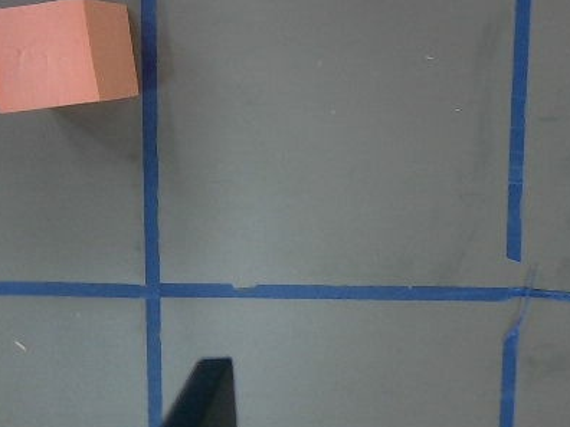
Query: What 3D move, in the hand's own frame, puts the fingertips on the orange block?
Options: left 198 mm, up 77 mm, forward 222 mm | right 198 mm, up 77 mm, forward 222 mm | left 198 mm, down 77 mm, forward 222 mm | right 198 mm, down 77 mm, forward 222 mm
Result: left 198 mm, up 77 mm, forward 222 mm
